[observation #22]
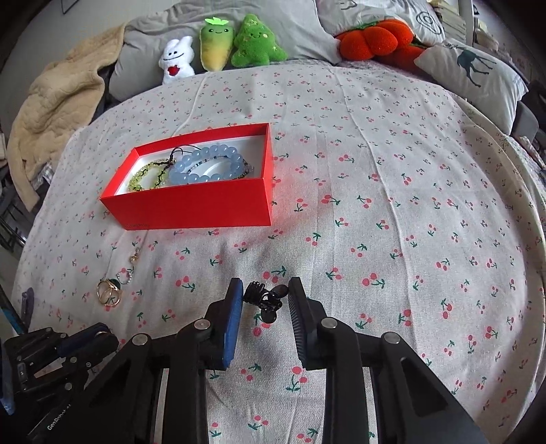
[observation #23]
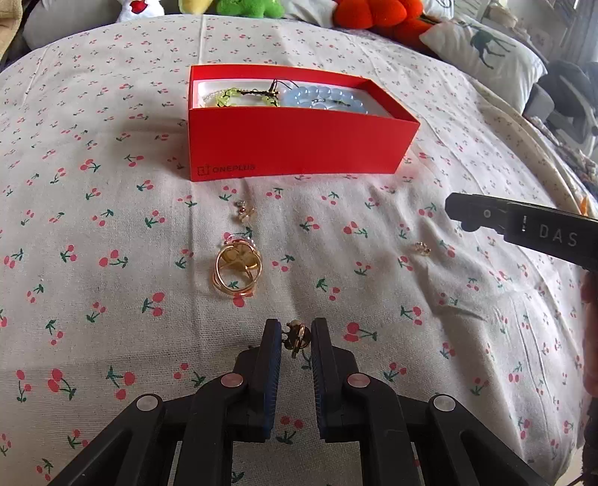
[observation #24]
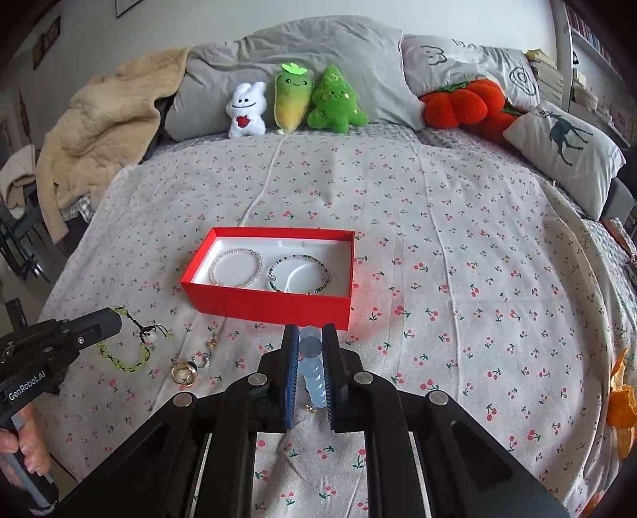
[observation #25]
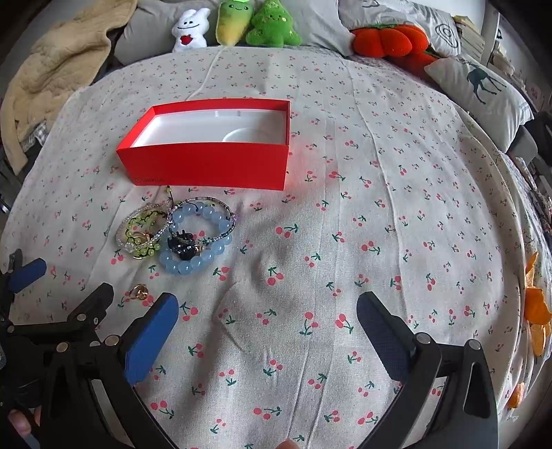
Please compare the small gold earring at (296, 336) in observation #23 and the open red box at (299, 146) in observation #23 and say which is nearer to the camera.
The small gold earring
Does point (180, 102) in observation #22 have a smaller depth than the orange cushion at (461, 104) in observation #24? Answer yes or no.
Yes
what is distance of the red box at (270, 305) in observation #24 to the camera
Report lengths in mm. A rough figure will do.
233 millimeters
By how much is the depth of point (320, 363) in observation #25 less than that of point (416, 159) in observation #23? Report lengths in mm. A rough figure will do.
137 millimeters
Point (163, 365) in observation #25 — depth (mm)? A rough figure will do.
119 millimeters
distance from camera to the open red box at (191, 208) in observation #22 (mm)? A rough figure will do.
177 millimeters
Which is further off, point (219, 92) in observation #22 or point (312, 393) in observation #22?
Point (219, 92) in observation #22
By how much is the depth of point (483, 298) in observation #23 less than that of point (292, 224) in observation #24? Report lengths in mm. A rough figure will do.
191 millimeters
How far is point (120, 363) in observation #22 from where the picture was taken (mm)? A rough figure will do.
49 millimeters
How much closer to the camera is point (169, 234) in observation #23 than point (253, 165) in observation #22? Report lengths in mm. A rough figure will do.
38 millimeters
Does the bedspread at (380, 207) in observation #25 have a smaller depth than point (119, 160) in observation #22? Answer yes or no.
Yes
